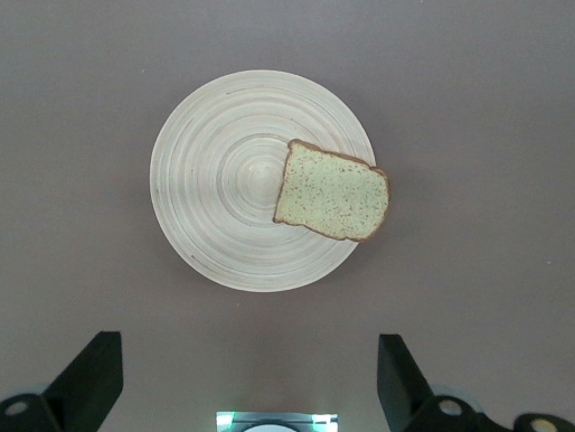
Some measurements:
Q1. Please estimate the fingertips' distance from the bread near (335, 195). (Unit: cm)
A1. 40.4 cm

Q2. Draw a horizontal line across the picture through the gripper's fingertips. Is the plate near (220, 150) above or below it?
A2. above

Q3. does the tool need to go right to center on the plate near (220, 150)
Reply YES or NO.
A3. NO

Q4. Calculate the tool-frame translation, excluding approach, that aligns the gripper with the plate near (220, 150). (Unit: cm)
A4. left by 6.9 cm, then up by 6.3 cm

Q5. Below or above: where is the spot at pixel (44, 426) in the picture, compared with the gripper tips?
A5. below

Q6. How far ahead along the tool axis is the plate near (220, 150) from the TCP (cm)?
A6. 42.6 cm

